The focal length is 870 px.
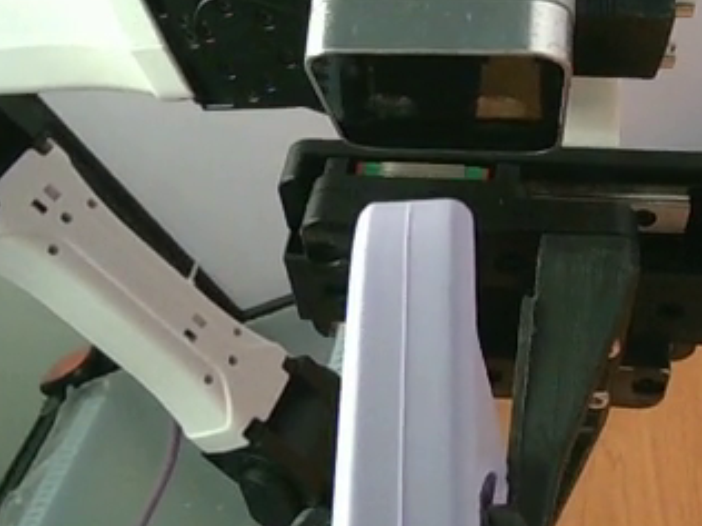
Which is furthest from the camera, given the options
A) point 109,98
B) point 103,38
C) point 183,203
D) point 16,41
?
point 183,203

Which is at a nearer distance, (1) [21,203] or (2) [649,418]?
(1) [21,203]

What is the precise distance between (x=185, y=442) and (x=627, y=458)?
452 millimetres

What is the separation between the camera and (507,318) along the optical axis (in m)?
0.203

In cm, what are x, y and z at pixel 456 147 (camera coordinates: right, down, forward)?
(2.0, -2.2, 16.4)

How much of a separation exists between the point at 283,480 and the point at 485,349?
12.88 inches

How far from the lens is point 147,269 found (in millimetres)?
481

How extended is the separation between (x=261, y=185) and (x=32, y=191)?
39.9 cm

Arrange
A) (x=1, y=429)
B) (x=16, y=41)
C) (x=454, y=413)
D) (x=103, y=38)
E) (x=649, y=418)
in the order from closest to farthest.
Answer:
(x=454, y=413) → (x=103, y=38) → (x=16, y=41) → (x=649, y=418) → (x=1, y=429)

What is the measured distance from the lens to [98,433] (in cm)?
92.7

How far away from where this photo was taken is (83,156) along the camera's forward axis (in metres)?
0.835

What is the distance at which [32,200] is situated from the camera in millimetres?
445

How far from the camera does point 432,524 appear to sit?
0.073 metres

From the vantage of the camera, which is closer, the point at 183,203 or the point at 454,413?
the point at 454,413

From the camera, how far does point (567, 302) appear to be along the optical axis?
167 mm

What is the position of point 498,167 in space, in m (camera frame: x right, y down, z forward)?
(0.031, -0.020, 0.183)

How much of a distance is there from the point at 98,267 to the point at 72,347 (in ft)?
2.536

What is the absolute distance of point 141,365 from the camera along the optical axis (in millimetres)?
487

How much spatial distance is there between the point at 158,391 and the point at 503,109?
0.391m

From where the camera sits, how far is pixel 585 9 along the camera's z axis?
134mm

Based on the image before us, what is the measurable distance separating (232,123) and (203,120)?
0.028 meters

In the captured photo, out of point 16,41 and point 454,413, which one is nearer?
point 454,413

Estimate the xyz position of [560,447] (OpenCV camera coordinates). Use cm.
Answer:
(3.9, 3.4, 16.0)
